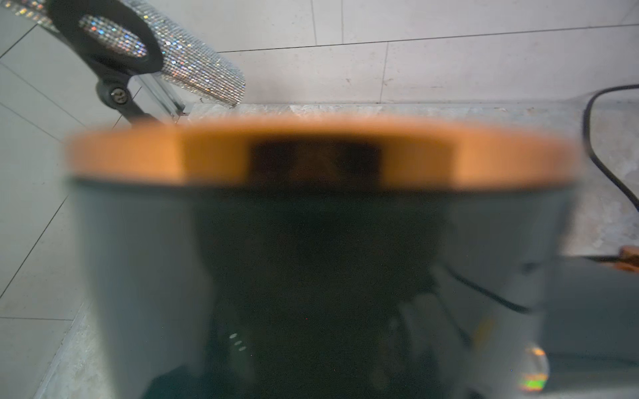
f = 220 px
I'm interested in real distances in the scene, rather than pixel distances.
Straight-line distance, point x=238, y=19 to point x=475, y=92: 33.3 centimetres.
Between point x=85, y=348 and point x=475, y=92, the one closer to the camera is point x=85, y=348.
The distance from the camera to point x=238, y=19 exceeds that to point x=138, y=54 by 15.8 centimetres.
